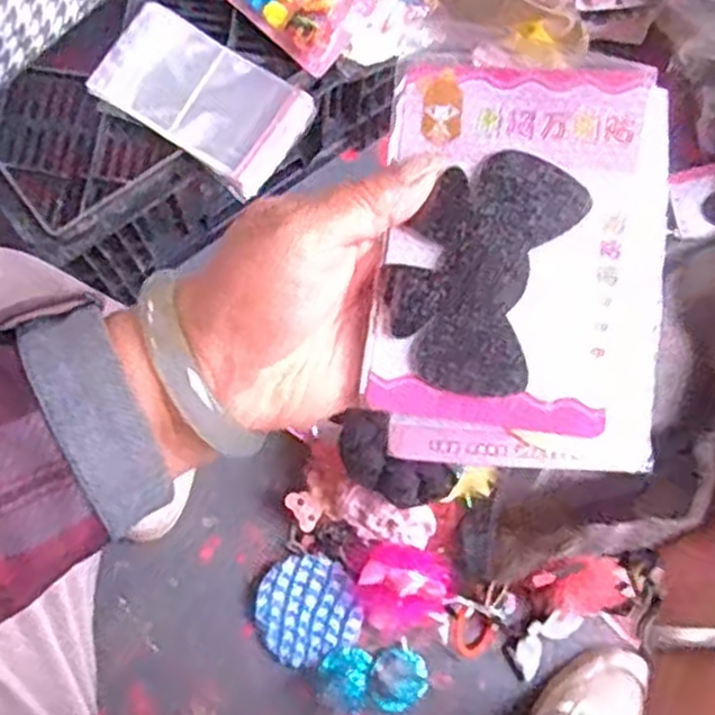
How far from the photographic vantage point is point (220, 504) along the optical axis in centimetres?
79.2

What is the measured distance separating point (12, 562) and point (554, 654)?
1.974 feet

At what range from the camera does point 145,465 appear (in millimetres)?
289

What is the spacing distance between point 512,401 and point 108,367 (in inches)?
5.52

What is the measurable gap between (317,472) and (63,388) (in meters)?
0.519

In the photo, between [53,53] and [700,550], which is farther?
[53,53]

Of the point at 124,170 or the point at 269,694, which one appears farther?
the point at 269,694

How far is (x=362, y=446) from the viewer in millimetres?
701

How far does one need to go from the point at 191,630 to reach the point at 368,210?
0.600 metres

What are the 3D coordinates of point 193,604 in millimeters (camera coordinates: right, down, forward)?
(-153, 231, 774)

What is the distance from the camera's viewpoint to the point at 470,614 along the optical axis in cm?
76.1

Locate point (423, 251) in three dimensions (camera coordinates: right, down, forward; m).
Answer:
(0.024, -0.038, 0.295)

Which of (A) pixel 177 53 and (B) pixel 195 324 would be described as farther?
(A) pixel 177 53

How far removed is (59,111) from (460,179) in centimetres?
50.0

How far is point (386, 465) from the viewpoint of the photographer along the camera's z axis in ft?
2.297

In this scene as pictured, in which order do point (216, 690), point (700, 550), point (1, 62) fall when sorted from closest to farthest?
point (700, 550) → point (1, 62) → point (216, 690)

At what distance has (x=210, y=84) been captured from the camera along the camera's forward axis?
0.667 m

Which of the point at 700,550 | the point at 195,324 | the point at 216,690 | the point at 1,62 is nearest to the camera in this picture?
the point at 195,324

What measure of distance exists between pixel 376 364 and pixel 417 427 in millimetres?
29

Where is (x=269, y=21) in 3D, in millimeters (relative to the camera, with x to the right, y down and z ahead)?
(-74, -283, 688)

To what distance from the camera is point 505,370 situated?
28.7 centimetres

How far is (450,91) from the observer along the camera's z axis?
292 millimetres

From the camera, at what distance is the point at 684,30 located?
831 mm
